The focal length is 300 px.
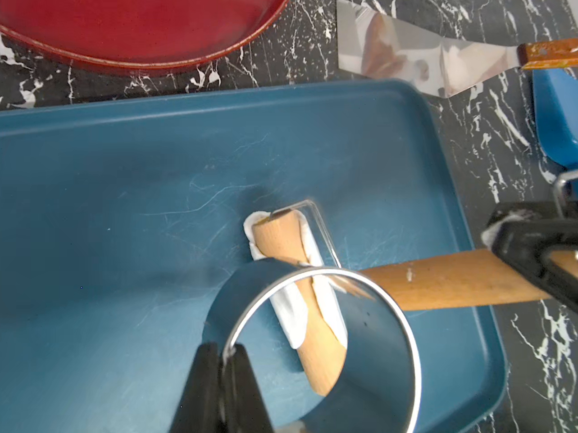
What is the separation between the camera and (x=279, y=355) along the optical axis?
21.6cm

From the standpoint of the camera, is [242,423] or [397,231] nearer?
[242,423]

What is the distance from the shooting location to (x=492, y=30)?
402mm

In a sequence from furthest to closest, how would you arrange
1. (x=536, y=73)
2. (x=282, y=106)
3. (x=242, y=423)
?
(x=536, y=73) > (x=282, y=106) > (x=242, y=423)

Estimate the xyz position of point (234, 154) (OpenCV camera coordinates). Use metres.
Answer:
(-0.041, -0.043, 0.215)

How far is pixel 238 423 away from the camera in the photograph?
6.8cm

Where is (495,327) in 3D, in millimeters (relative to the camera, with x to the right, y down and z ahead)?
(168, 85, 309)

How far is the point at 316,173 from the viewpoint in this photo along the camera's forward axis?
0.249 metres

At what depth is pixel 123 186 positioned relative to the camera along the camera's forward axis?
174 mm

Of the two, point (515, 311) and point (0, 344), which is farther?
point (515, 311)

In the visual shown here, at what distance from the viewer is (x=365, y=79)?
29.2 centimetres

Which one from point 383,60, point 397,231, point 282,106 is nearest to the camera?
point 282,106

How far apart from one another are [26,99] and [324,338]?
22.4cm

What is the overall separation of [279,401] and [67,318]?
0.469ft

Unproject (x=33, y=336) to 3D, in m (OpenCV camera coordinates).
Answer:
(-0.139, 0.062, 0.145)

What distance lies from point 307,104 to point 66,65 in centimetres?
17.9

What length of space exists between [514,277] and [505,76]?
329mm

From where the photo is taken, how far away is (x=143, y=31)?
0.627ft

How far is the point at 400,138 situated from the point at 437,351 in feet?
0.557

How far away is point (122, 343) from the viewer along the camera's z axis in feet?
0.549

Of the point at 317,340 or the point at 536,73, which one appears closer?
the point at 317,340

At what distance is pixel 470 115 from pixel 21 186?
40.8cm

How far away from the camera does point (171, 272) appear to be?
0.607 feet
